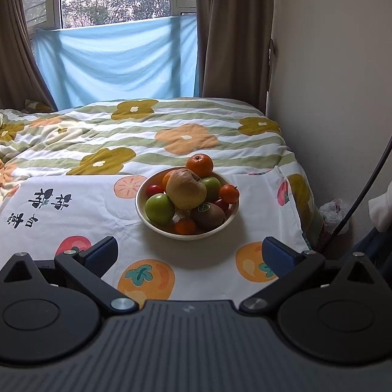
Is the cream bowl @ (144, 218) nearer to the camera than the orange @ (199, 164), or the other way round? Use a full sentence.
For the orange @ (199, 164) versus the cream bowl @ (144, 218), closer to the camera is the cream bowl.
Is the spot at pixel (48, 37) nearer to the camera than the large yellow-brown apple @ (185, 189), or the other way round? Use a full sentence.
For the large yellow-brown apple @ (185, 189) versus the spot at pixel (48, 37), closer to the camera is the large yellow-brown apple @ (185, 189).
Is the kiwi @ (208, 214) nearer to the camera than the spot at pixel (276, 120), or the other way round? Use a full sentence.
For the spot at pixel (276, 120) versus the kiwi @ (208, 214), closer to the camera is the kiwi @ (208, 214).
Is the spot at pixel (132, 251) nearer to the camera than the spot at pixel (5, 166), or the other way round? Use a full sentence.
For the spot at pixel (5, 166) versus the spot at pixel (132, 251), closer to the camera is the spot at pixel (132, 251).
